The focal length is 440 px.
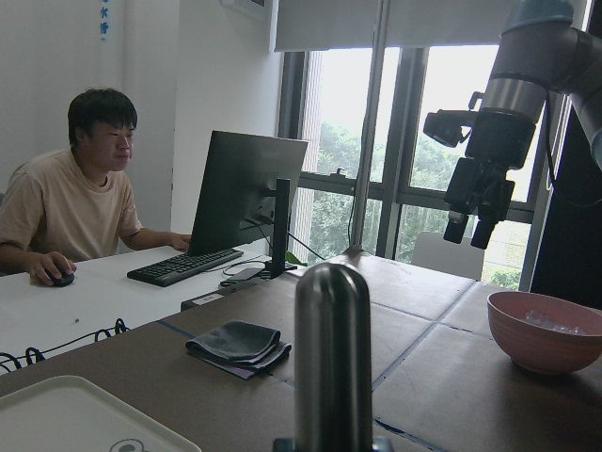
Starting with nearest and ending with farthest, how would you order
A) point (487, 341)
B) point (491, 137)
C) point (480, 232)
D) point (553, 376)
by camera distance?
point (491, 137), point (480, 232), point (553, 376), point (487, 341)

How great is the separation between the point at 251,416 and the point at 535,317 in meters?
0.576

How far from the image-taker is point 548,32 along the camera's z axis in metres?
0.507

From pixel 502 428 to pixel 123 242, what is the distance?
63.32 inches

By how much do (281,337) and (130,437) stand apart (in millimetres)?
336

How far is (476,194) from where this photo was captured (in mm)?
531

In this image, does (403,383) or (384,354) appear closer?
(403,383)

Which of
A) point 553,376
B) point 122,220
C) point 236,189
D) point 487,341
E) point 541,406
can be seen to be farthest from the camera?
point 122,220

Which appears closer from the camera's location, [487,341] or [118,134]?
[487,341]

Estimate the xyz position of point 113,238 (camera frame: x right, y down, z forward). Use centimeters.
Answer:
(-74.7, 4.0, 173.7)

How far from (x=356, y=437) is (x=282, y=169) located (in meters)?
1.303

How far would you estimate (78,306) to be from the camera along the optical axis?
42.76 inches

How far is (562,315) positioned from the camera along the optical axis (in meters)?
0.807

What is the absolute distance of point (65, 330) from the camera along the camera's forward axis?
95.8 centimetres

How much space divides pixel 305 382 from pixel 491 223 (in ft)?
1.783

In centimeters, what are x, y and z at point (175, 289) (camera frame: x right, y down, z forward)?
(-36.3, 17.6, 126.2)

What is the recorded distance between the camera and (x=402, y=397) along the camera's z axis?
0.629 m

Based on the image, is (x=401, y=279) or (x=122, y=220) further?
(x=122, y=220)

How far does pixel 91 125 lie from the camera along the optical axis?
149.9cm

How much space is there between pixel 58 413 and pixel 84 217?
1200mm

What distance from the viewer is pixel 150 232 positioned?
1.809m

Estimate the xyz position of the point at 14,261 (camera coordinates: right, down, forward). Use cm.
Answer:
(-87.3, 10.0, 132.8)

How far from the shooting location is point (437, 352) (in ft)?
2.572
